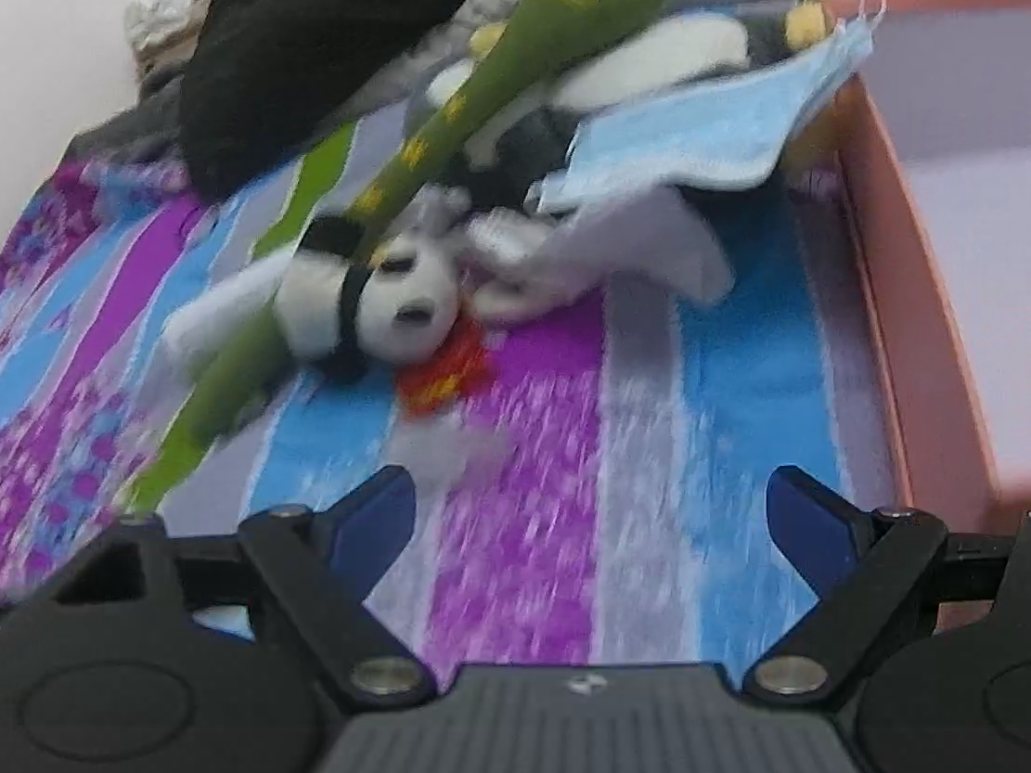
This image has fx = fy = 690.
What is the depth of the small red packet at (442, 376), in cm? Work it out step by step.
Real size ≈ 5.7 cm
Endpoints: (405, 411), (482, 340)
Size in pixels = √((482 - 405)² + (411 - 340)²) = 105 px
Depth = focal length × real size / size in pixels = 690 × 5.7 / 105 = 37.5 cm
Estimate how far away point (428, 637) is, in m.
0.26
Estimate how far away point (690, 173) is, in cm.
29.8
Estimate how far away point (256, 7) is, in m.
0.60
